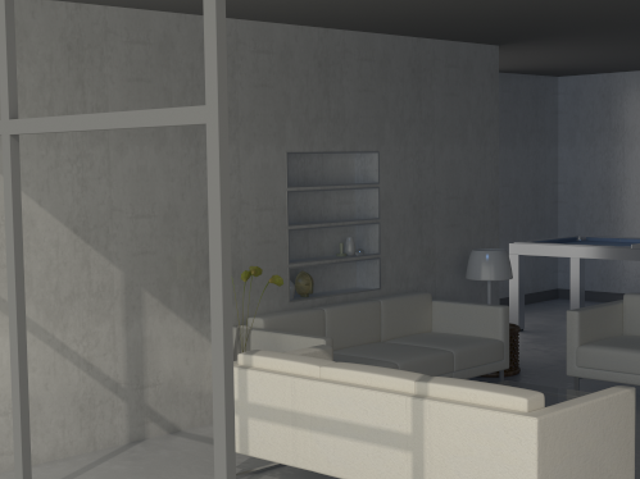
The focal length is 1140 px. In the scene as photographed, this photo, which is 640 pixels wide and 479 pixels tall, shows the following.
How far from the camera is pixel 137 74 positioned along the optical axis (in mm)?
6505

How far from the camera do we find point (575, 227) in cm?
1284

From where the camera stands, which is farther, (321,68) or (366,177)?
(366,177)

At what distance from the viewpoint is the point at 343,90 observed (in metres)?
7.80

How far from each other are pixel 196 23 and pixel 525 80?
20.7 feet

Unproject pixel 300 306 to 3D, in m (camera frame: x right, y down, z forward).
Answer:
(-0.13, 0.45, 7.56)

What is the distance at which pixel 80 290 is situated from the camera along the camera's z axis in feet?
20.5

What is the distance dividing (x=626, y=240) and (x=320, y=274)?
410cm

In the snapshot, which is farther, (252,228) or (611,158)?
(611,158)

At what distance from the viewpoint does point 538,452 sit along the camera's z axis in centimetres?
450

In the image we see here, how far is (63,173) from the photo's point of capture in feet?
20.2

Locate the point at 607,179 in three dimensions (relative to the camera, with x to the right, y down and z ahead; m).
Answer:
(3.12, -0.65, 12.53)

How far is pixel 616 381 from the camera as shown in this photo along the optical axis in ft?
24.2

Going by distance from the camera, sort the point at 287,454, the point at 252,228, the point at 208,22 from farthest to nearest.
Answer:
the point at 252,228
the point at 287,454
the point at 208,22

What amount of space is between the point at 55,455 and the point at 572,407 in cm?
294

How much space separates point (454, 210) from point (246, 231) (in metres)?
2.20

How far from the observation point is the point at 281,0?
629cm

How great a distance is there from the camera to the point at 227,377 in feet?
10.1

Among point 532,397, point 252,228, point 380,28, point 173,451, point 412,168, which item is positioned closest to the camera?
point 532,397

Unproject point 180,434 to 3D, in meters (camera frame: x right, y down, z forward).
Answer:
(-0.83, 1.17, 6.73)

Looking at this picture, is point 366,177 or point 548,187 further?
point 548,187

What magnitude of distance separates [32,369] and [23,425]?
2.33 m

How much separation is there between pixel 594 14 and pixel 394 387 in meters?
3.34
